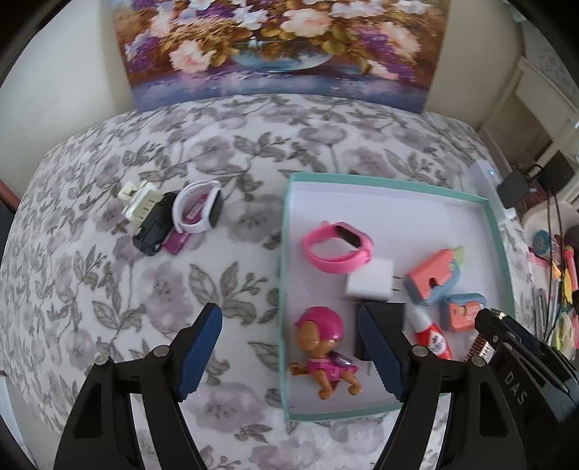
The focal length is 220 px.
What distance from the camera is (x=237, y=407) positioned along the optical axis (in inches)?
6.49

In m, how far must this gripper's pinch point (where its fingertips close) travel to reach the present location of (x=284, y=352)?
0.062

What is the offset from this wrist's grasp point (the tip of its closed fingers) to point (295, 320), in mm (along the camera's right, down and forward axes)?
(7, 31, 65)

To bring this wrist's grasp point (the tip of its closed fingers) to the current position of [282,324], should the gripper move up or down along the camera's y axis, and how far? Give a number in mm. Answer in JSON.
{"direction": "down", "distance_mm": 26}

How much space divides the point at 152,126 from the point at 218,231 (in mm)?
283

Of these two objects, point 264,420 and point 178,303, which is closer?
point 264,420

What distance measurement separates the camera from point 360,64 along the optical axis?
26.8 cm

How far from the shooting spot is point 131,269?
0.212 metres

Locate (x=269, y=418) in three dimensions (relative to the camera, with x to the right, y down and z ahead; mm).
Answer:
(-18, 158, 162)

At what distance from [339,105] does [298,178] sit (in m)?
0.215

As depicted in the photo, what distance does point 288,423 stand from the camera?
0.160 metres

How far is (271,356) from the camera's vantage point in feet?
0.609

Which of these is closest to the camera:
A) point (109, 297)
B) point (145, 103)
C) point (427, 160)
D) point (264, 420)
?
point (264, 420)

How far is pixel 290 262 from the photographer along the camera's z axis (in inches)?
8.49

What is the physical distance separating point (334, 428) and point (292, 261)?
174 millimetres

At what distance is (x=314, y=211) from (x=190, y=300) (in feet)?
0.521

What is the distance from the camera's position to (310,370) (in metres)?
0.161

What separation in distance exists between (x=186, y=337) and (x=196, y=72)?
429 millimetres

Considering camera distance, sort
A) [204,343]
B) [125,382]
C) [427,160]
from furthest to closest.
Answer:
[427,160] → [204,343] → [125,382]

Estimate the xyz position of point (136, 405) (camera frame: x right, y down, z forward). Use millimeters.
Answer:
(-167, 173, 154)

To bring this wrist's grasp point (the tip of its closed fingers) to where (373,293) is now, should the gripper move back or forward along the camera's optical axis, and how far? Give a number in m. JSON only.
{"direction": "forward", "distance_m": 0.047}

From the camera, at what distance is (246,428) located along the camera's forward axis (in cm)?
15.7

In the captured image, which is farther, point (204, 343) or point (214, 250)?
point (214, 250)

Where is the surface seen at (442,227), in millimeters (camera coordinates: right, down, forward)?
(196, -27, 233)

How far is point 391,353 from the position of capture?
0.070m

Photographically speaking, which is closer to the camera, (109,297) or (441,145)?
(109,297)

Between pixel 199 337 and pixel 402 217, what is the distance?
24.2cm
